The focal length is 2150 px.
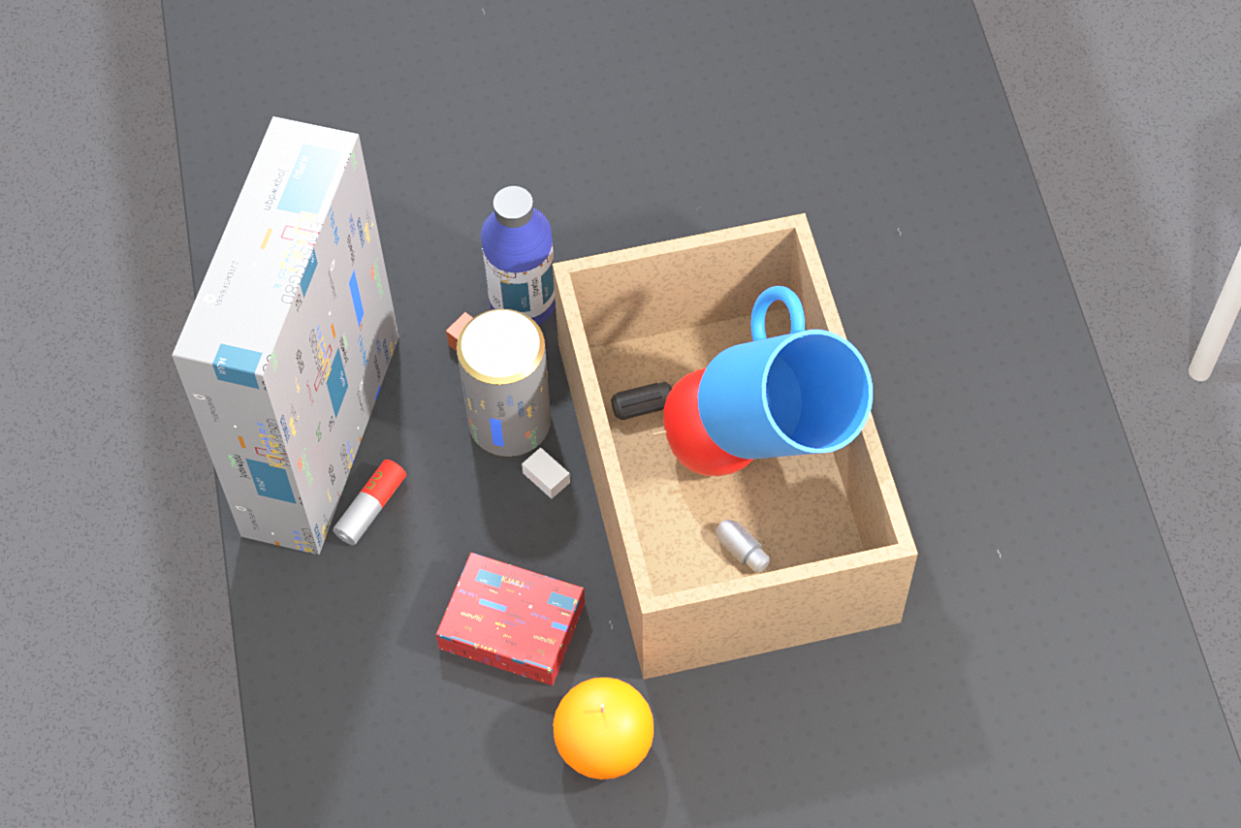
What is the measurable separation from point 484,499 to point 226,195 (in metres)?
0.37

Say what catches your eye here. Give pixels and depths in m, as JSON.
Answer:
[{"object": "screwdriver", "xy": [640, 400], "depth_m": 1.695}]

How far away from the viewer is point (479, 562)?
63.88 inches

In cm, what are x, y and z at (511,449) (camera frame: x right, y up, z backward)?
(-8.6, -2.8, -168.5)

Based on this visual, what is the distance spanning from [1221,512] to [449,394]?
1281 mm

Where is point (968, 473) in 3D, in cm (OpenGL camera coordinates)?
(27.3, -4.7, -168.7)

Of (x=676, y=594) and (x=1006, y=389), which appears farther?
(x=1006, y=389)

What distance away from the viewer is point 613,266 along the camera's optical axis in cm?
164.7

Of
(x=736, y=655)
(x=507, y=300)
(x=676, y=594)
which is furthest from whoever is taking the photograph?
(x=507, y=300)

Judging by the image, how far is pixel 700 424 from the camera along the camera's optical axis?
162.1 cm

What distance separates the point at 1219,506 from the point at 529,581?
1.32m

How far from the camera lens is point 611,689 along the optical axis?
153.5 centimetres

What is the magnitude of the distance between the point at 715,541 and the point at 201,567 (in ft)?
3.75

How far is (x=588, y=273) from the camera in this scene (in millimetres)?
1649

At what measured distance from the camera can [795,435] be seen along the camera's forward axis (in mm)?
1625

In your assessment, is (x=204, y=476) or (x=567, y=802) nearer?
(x=567, y=802)

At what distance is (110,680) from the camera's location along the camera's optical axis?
100.90 inches

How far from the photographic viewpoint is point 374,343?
66.30 inches
